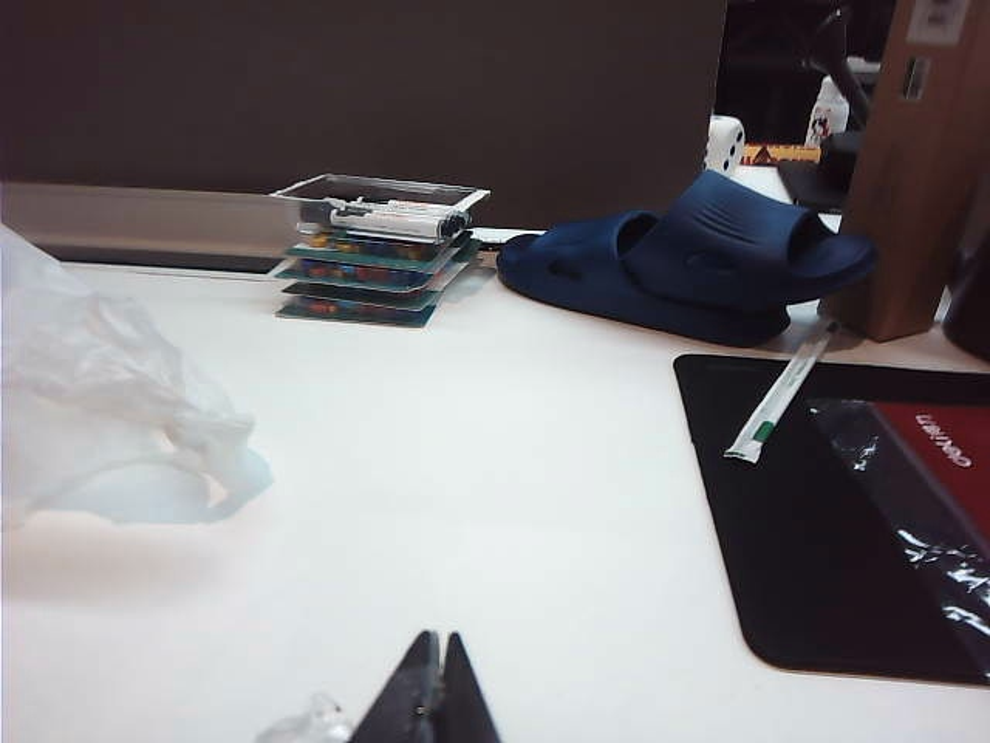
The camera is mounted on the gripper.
**Question:** How wide is the dark blue slipper at column 696, row 256 where the fingers would close on it?
**Answer:** 0.094 metres.

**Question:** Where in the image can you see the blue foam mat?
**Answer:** This image doesn't seem to have a blue foam mat in it.

**Question:** Depth reading at the wrapped straw?
**Answer:** 0.466 metres.

**Question:** camera to the black mat distance pls
**Answer:** 0.362 metres.

